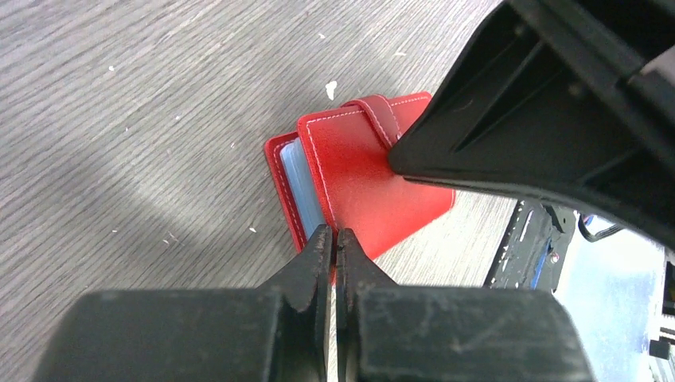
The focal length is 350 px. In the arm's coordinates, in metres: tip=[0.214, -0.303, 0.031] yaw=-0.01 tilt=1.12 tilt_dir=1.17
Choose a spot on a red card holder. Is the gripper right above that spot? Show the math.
Red card holder: pixel (383, 206)
Going straight down, the gripper lands at: (306, 234)
Gap right in the picture ≈ 0.023 m
Gap up in the picture ≈ 0.012 m
Picture right, in the arm's axes = (cos(yaw), sin(yaw)) = (cos(-0.01), sin(-0.01)) = (1.000, -0.010)
Picture up, in the arm's axes = (-sin(yaw), cos(yaw)) = (0.010, 1.000)
Move = gap right · picture right + gap up · picture up = 0.023 · (1.000, -0.010) + 0.012 · (0.010, 1.000) = (0.023, 0.012) m
New position = tip + move = (0.214, -0.303) + (0.023, 0.012) = (0.237, -0.291) m
Length of the move = √(0.023² + 0.012²) = 0.026 m
Lined up (within 0.02 m)? 0.026 ≥ 0.02, so no
